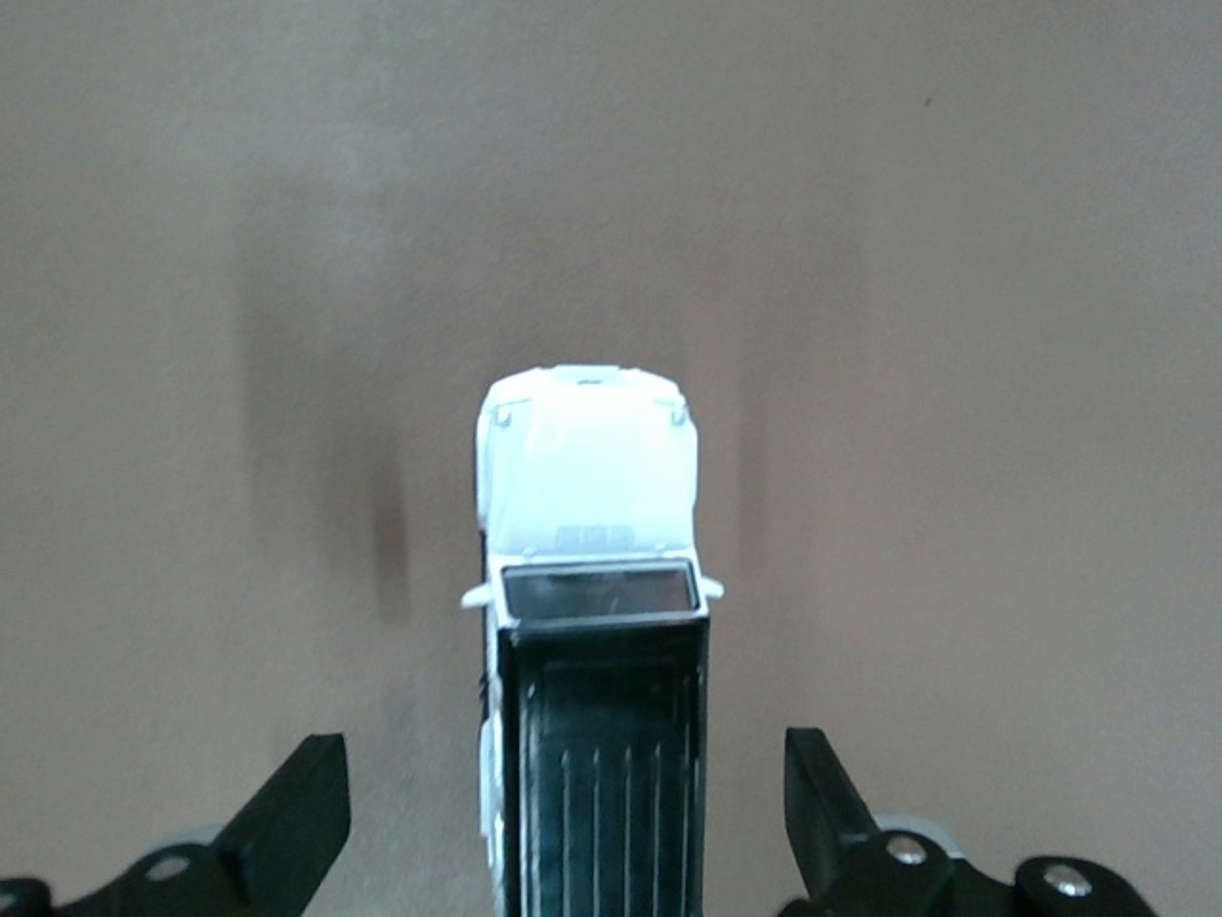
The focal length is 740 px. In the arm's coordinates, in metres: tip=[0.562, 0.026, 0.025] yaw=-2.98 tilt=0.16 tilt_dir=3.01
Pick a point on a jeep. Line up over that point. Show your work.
Jeep: at (587, 631)
Spot straight below the gripper: (570, 746)
Error right in the image ~ 0.002 m
Error up in the image ~ 0.032 m
Image right, in the arm's axes = (cos(yaw), sin(yaw)) = (cos(-2.98), sin(-2.98)) = (-0.987, -0.161)
Image up, in the arm's axes = (-sin(yaw), cos(yaw)) = (0.161, -0.987)
Move = error right * image right + error up * image up = 0.002 * (-0.987, -0.161) + 0.032 * (0.161, -0.987) = (0.003, -0.032) m
New position = tip + move = (0.562, 0.026) + (0.003, -0.032) = (0.565, -0.006) m
Length of the move = sqrt(0.003**2 + (-0.032)**2) = 0.032 m
Already lined up (within 0.02 m)? 0.032 >= 0.02, so no
